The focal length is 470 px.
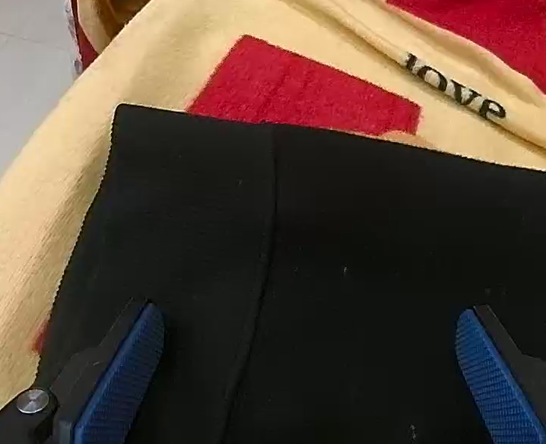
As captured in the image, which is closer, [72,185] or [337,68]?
[72,185]

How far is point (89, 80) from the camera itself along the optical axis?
0.18 meters

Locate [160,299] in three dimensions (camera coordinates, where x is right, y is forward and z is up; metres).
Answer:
(-0.030, 0.121, -0.021)

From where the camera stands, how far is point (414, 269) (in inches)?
5.05

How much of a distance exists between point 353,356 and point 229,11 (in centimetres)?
17.0

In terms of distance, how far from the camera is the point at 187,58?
0.19m

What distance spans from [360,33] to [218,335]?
164 mm

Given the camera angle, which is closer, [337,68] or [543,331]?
[543,331]

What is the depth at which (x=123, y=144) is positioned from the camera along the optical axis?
13.5 cm

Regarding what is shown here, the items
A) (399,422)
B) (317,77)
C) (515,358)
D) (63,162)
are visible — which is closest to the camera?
(515,358)

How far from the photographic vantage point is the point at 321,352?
0.12 meters

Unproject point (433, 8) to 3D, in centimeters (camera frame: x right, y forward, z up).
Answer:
(9.2, 24.2, 12.5)

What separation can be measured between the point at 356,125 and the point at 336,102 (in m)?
0.01

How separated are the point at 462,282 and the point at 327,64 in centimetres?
12.1

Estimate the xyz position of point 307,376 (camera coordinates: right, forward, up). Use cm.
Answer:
(0.8, 11.4, -3.9)

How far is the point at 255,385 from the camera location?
0.11 metres

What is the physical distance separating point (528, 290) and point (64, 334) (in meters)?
0.14

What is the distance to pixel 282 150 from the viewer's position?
13.6 centimetres

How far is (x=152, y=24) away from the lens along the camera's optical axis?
19.4 centimetres

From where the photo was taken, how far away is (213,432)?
10.5 cm

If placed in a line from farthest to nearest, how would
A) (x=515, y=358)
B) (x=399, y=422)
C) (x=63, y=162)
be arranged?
(x=63, y=162) → (x=399, y=422) → (x=515, y=358)

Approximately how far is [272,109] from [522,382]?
140 millimetres

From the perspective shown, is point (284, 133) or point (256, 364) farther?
point (284, 133)
